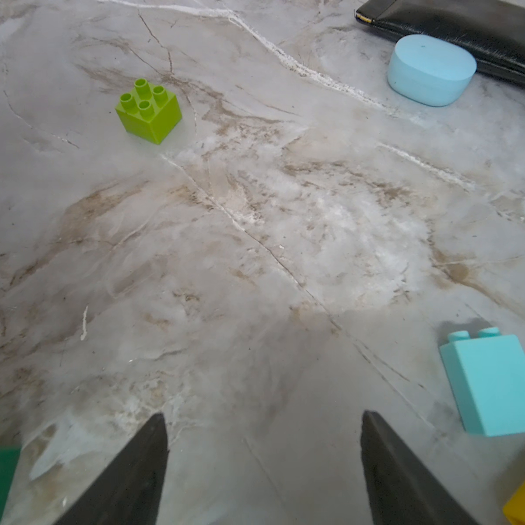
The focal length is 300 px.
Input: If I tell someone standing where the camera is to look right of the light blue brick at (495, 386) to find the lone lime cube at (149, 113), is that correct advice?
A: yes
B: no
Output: B: no
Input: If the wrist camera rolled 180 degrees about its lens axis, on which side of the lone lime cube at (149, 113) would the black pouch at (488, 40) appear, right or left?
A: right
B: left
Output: B: left
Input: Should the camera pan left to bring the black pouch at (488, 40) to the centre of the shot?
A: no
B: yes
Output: A: no
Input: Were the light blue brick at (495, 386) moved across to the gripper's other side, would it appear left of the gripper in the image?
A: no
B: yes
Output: B: yes
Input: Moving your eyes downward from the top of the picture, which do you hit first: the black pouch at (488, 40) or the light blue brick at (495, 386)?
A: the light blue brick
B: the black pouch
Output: B: the black pouch
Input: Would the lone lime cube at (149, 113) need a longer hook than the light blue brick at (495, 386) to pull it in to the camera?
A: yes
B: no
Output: A: yes
